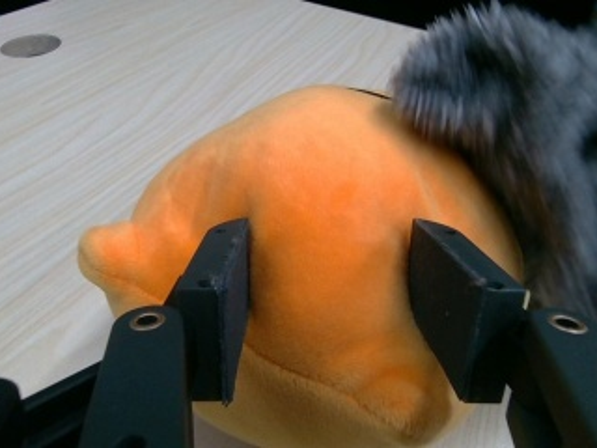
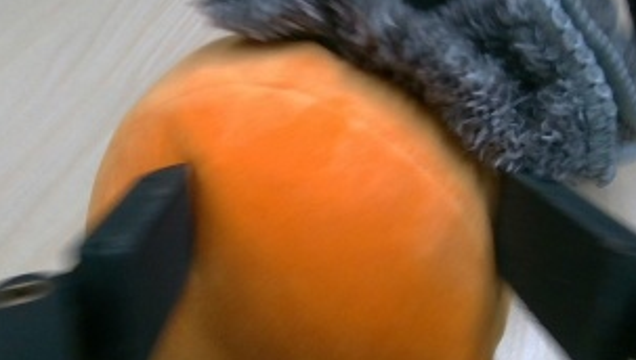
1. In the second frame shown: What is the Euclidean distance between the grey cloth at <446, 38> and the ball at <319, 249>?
Around 5.3 cm.
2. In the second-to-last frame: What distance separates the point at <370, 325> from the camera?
Around 9.2 cm.
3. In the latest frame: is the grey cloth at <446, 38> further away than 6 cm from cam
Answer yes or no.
Yes.
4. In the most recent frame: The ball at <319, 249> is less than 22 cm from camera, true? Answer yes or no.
Yes.
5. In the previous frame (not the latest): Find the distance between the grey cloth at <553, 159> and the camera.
Around 10.1 cm.
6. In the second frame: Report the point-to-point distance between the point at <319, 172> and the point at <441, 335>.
Around 4.2 cm.
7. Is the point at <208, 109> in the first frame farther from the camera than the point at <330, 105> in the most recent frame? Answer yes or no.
Yes.
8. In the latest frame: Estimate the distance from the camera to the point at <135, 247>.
Around 6.2 cm.
